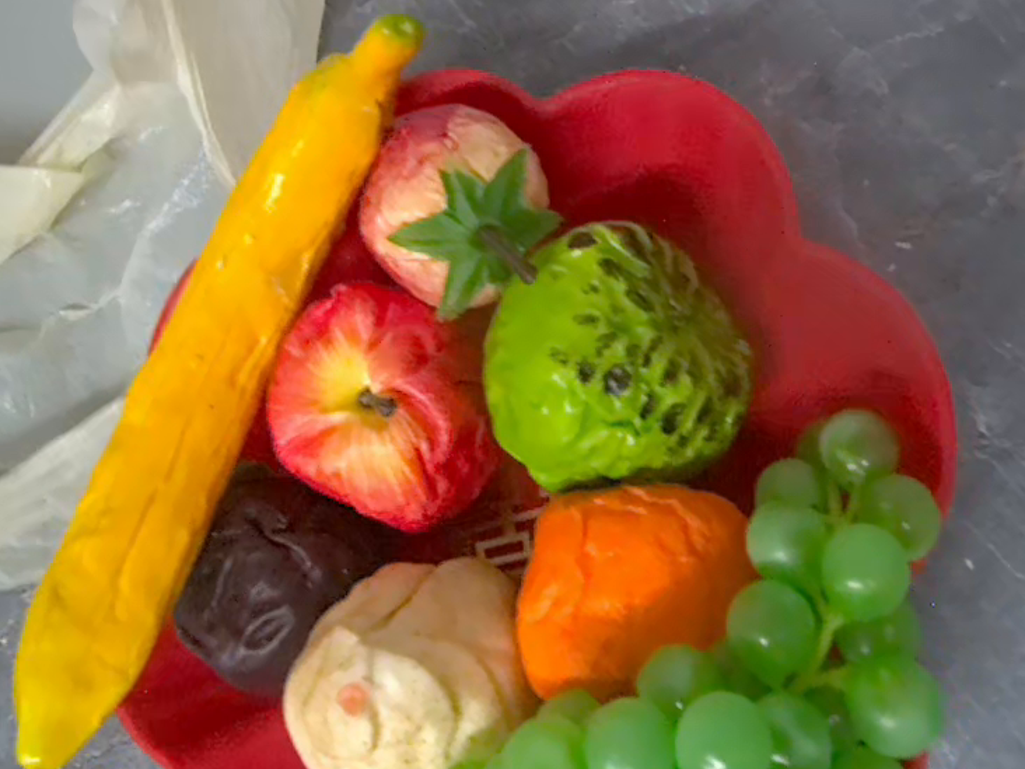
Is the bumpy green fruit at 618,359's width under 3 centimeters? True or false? false
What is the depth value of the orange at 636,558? I'd say 22.2 centimeters.
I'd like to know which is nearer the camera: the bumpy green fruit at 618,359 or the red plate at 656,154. The bumpy green fruit is closer to the camera.
